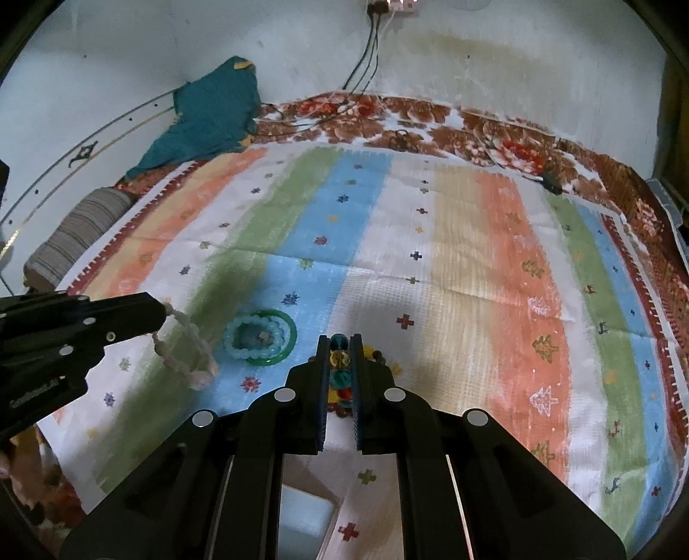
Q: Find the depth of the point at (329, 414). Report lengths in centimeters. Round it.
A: Looks like 23 cm.
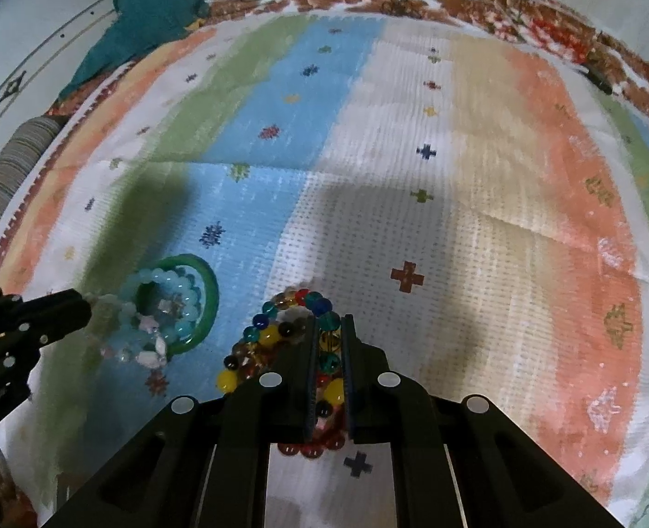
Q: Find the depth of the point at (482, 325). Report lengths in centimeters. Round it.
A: Looks like 15 cm.
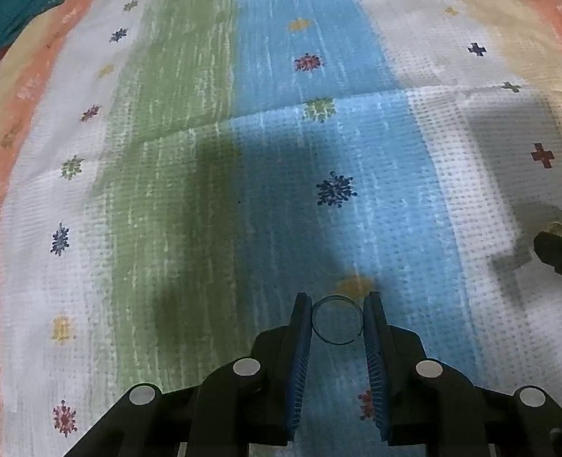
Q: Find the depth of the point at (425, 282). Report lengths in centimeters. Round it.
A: Looks like 16 cm.
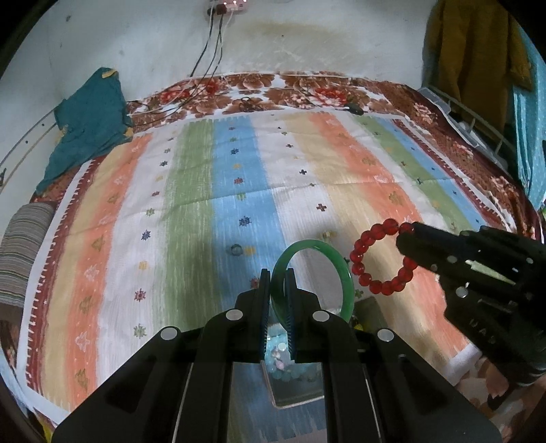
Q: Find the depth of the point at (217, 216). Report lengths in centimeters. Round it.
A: Looks like 37 cm.
